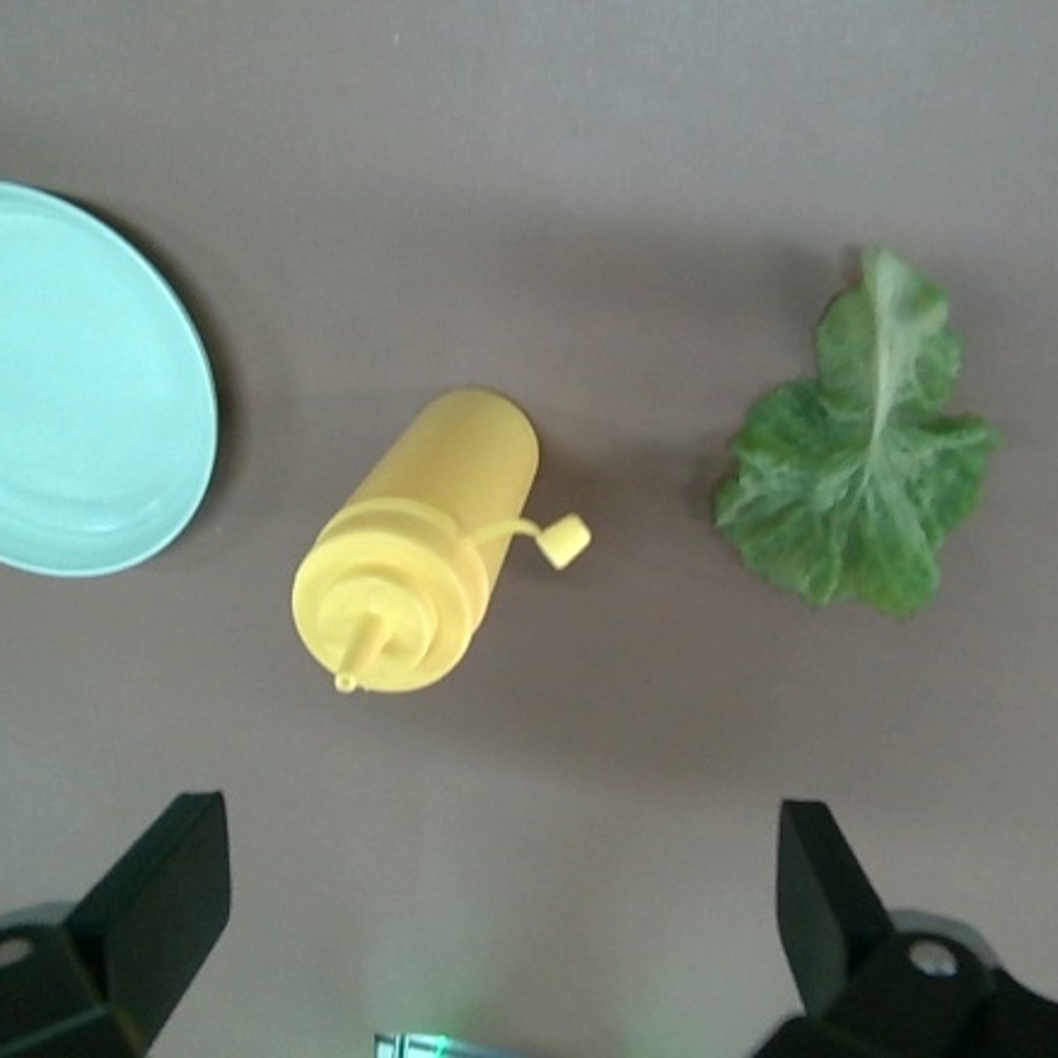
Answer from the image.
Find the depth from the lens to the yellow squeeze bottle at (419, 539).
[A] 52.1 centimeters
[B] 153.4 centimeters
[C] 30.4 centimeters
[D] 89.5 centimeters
[C] 30.4 centimeters
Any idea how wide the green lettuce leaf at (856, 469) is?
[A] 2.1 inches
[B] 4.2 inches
[B] 4.2 inches
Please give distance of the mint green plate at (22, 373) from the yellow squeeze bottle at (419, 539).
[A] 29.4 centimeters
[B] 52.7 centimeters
[A] 29.4 centimeters
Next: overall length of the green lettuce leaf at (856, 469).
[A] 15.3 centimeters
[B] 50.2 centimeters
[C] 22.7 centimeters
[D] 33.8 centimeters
[A] 15.3 centimeters
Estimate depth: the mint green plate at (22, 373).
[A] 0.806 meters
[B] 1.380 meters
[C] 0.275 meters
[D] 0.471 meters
[D] 0.471 meters
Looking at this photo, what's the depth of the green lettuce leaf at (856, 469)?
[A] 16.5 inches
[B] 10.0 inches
[A] 16.5 inches
